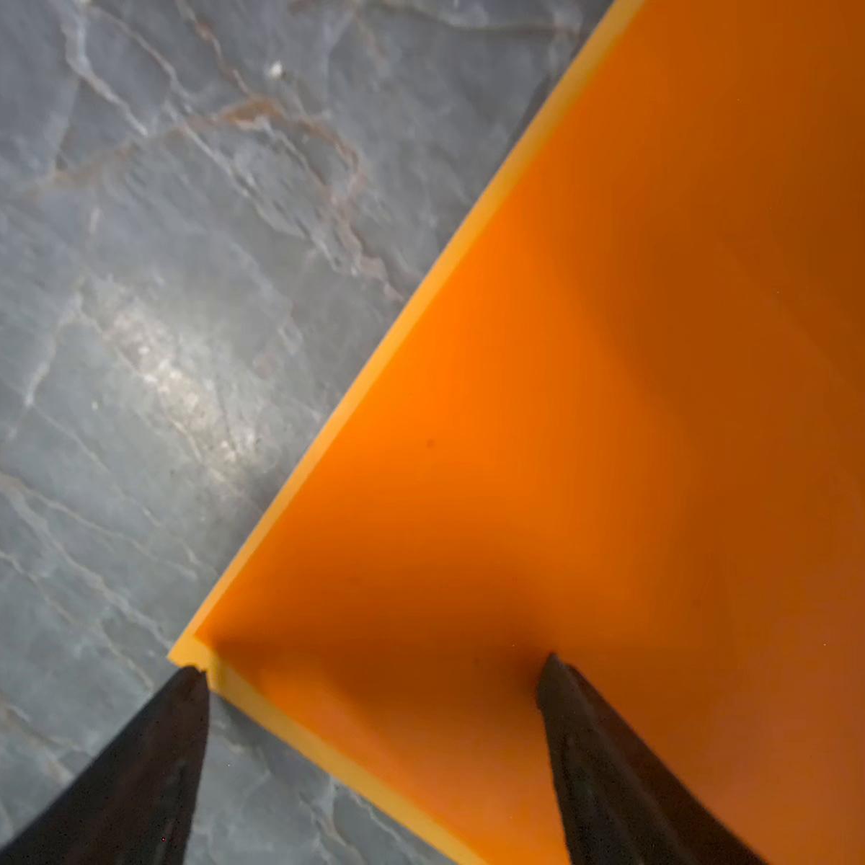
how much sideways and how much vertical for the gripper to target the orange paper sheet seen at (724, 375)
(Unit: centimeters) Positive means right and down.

[6.3, -5.5]

